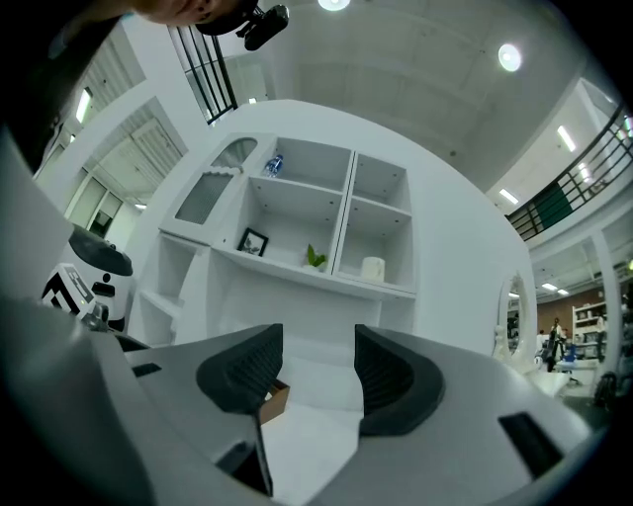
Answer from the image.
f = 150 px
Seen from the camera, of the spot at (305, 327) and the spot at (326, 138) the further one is the spot at (326, 138).
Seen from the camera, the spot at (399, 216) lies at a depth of 550 millimeters.
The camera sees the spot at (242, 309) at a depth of 614 millimeters.
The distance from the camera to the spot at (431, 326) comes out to 583 millimeters.
